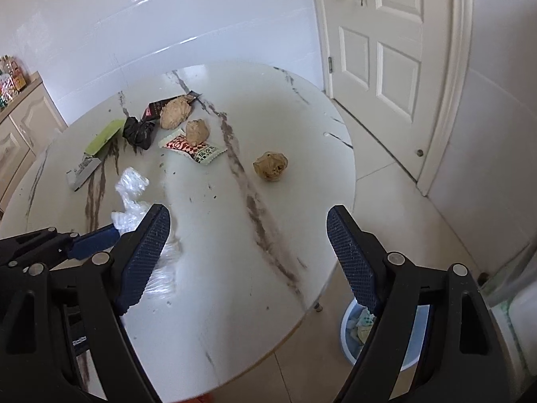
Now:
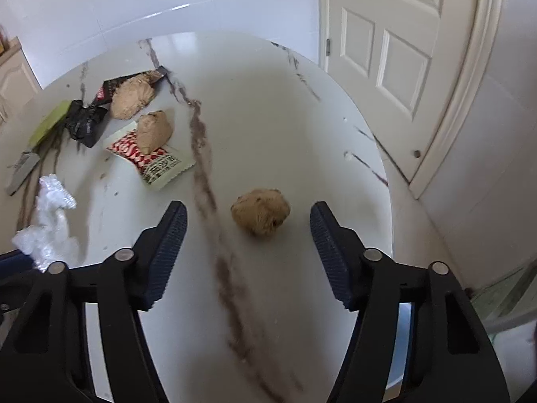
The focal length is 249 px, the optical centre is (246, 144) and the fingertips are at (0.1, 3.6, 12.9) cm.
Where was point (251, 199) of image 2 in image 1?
[264, 156]
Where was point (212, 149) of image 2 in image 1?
[238, 140]
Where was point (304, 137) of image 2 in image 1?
[297, 127]
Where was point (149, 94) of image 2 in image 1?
[188, 110]
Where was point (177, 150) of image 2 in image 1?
[214, 143]
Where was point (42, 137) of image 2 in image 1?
[102, 146]
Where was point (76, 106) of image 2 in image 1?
[132, 120]
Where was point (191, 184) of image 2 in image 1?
[226, 160]
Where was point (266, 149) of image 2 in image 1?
[272, 136]
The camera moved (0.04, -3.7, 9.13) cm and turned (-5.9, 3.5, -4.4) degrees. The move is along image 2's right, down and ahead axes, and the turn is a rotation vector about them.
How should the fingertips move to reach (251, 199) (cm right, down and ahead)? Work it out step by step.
Same point in image 1: (264, 156)
Lens distortion: small
Corrected for the turn = (264, 156) rotated by (5.9, -3.5, 4.4) degrees = (249, 131)
Disparity in y = 131 − 199 = -68 px
Pixels from centre = 131 − 144 = -13 px
Depth = (focal length × move down − pixels from centre × move ahead) / disparity = (249 × (-3.7) − (-13) × 9.13) / (-68) = (-921.3 − (-118.69)) / (-68) = -802.61 / (-68) = 11.8 cm
Right of the camera = (x − centre x) × depth / focal length = (251 − 246) × 11.8 / 249 = 0.2 cm
Down from the camera = (y − centre y) × depth / focal length = (199 − 144) × 11.8 / 249 = 2.6 cm
Offset = (right, down, depth) − fingertips = (0.2, 2.6, 11.8) − (0.1, 3.6, 12.9) = (0.1, -1.0, -1.1) cm
Between the fingers? maybe
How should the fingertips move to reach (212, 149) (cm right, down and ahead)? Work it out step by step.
Same point in image 1: (238, 140)
Lens distortion: small
Corrected for the turn = (238, 140) rotated by (5.9, -3.5, 4.4) degrees = (224, 113)
Disparity in y = 113 − 149 = -36 px
Pixels from centre = 113 − 144 = -31 px
Depth = (focal length × move down − pixels from centre × move ahead) / disparity = (249 × (-3.7) − (-31) × 9.13) / (-36) = (-921.3 − (-283.03)) / (-36) = -638.27 / (-36) = 17.7 cm
Right of the camera = (x − centre x) × depth / focal length = (212 − 246) × 17.7 / 249 = -2.4 cm
Down from the camera = (y − centre y) × depth / focal length = (149 − 144) × 17.7 / 249 = 0.4 cm
Offset = (right, down, depth) − fingertips = (-2.4, 0.4, 17.7) − (0.1, 3.6, 12.9) = (-2.5, -3.2, 4.8) cm
Between the fingers? no
